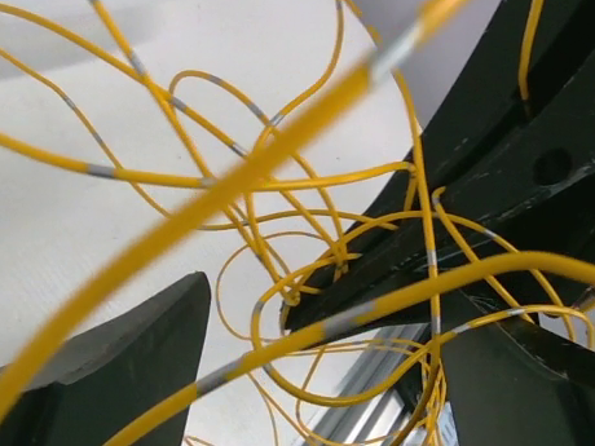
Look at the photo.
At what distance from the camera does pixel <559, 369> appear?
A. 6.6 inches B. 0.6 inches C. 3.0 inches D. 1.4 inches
C
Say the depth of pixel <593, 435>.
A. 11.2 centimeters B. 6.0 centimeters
B
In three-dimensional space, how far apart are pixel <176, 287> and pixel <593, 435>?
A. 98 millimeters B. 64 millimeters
A
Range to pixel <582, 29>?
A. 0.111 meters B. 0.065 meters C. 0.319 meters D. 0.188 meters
A
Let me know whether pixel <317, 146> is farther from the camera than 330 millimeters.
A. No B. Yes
B
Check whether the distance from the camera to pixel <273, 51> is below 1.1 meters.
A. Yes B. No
A
